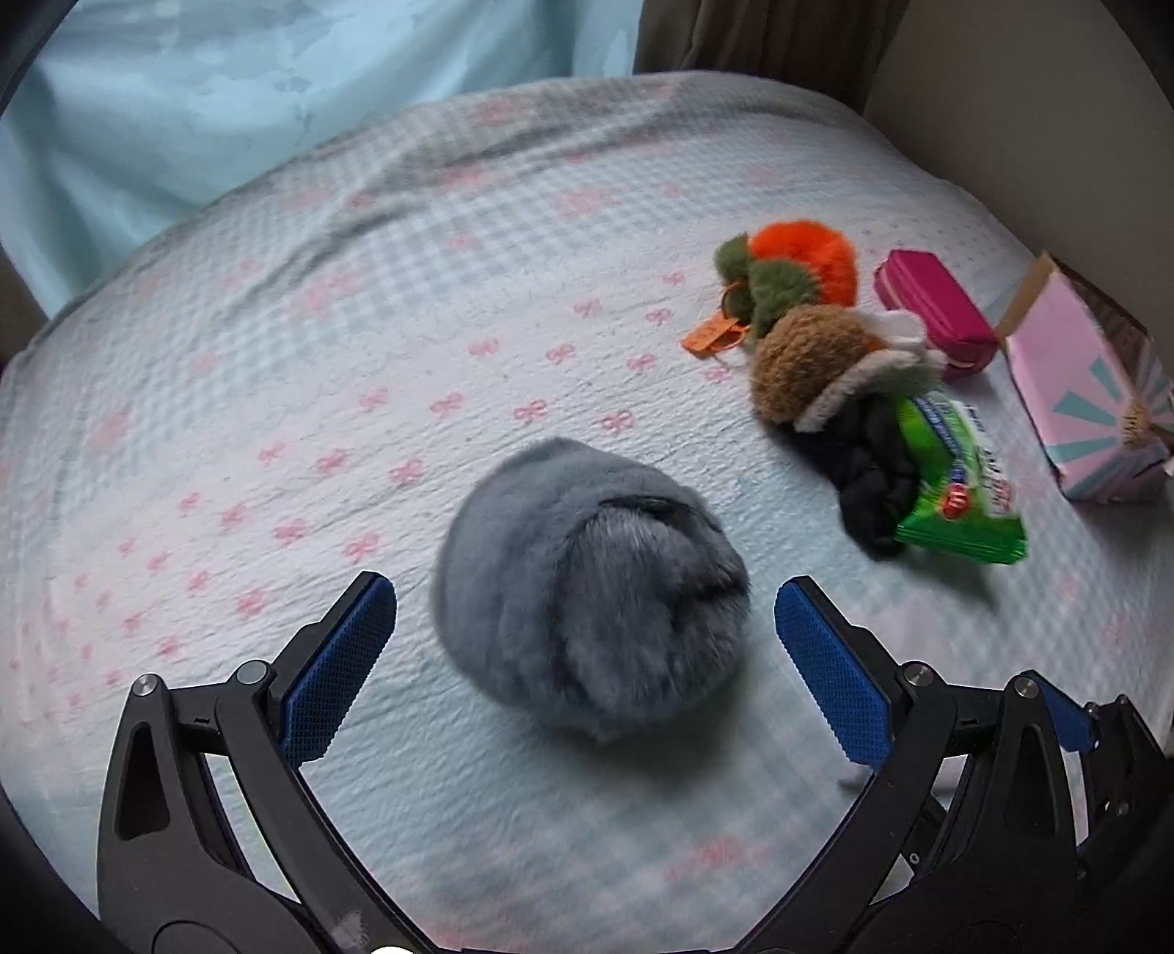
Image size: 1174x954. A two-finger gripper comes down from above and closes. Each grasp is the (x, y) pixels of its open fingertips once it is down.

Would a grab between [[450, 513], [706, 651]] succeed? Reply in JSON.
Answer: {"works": false, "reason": "slips"}

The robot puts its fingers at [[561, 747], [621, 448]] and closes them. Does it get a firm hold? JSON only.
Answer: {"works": true}

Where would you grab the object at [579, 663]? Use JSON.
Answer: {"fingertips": [[508, 724], [643, 475]]}

